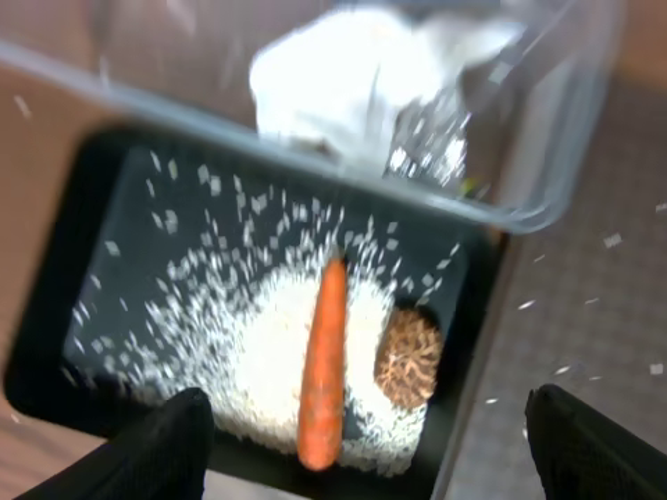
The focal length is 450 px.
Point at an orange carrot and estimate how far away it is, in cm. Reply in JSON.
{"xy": [321, 363], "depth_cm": 29.1}
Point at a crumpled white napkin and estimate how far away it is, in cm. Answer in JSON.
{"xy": [338, 70], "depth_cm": 28.7}
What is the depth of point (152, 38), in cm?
31.5
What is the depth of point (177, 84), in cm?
31.4
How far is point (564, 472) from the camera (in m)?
0.082
